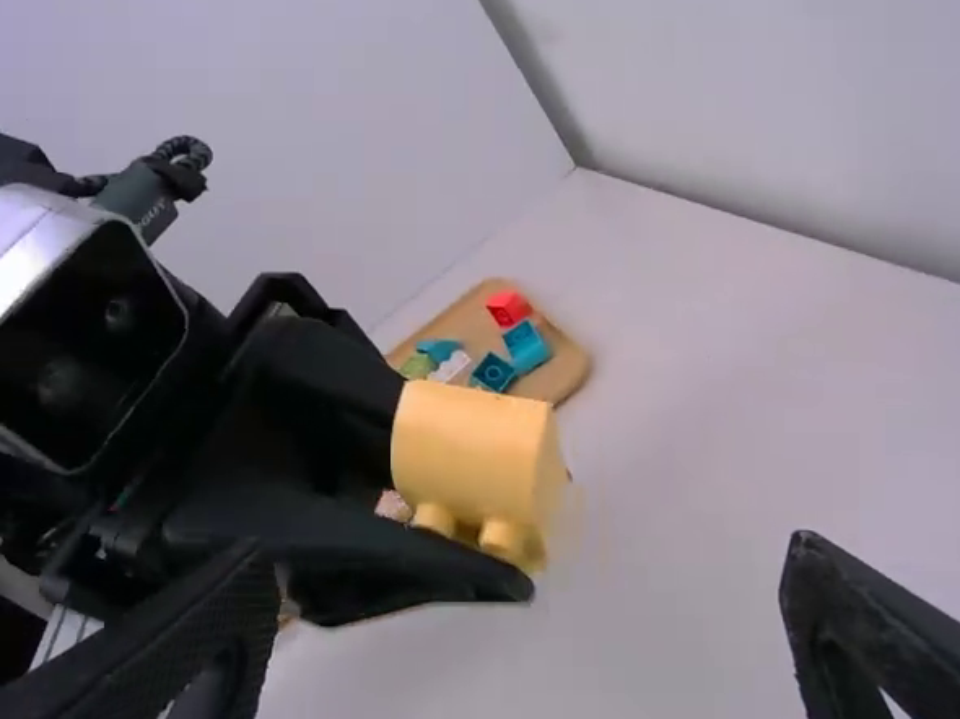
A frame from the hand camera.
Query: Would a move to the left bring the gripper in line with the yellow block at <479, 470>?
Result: Yep
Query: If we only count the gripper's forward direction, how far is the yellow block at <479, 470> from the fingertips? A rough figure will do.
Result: 4 cm from the fingertips.
